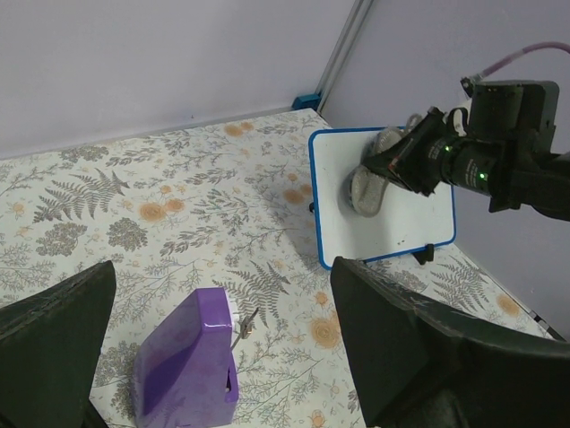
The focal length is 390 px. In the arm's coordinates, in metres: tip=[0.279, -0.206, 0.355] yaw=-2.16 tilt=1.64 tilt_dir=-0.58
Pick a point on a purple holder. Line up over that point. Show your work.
Purple holder: at (192, 368)
Going straight down, the gripper lands: below the picture
Offset right in the picture: about 0.019 m
Offset up in the picture: about 0.042 m
Picture right, in the arm's axes = (cos(yaw), sin(yaw)) = (cos(-2.16), sin(-2.16)) = (-0.556, -0.831)
Picture up, in the arm's axes = (-sin(yaw), cos(yaw)) = (0.831, -0.556)
Move = offset right * picture right + offset up * picture up = 0.019 * (-0.556, -0.831) + 0.042 * (0.831, -0.556) = (0.024, -0.039) m
Target = tip + move = (0.279, -0.206) + (0.024, -0.039) = (0.303, -0.245) m
Distance to move = sqrt(0.024^2 + (-0.039)^2) = 0.046 m
Lined up already (within 0.02 m)? 0.046 >= 0.02, so no
